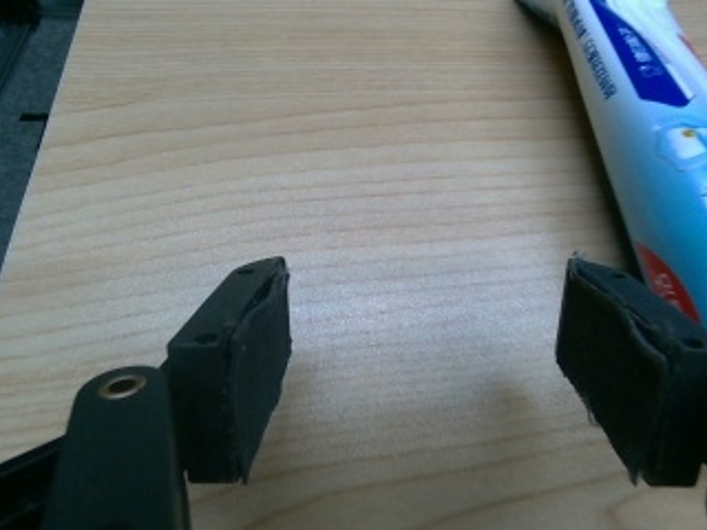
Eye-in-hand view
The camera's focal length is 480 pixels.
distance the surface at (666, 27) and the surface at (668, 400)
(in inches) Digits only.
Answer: 5.2
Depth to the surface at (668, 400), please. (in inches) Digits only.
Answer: 2.5
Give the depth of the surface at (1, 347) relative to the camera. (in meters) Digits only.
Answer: 0.118
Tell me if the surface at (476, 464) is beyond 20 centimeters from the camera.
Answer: no
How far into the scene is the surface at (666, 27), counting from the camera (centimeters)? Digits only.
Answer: 14.2
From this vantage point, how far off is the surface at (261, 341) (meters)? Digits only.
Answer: 0.081
